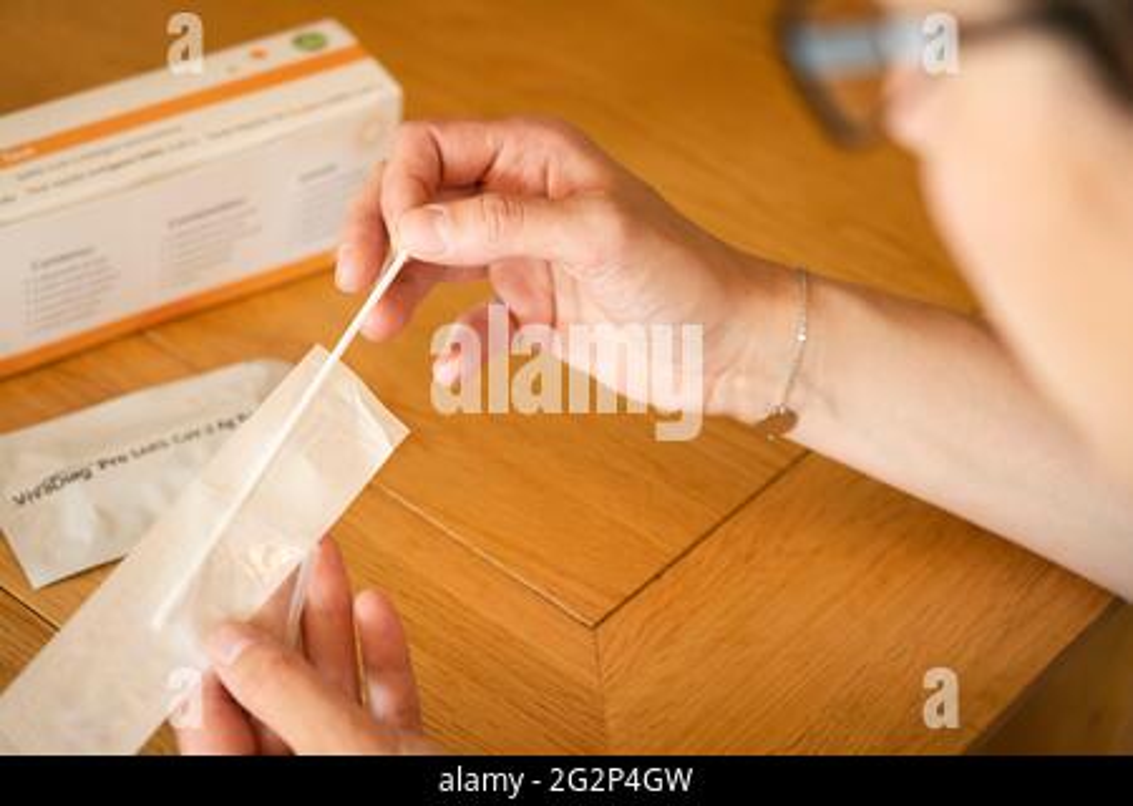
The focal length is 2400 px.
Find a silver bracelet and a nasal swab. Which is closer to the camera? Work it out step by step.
Silver bracelet: at (784, 409), depth: about 79.3 cm
Nasal swab: at (280, 442), depth: about 70.9 cm
Comparison: 70.9 < 79.3
Closer to the camera: nasal swab
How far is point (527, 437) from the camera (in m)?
0.80
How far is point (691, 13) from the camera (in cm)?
100.3
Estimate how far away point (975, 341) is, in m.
0.79
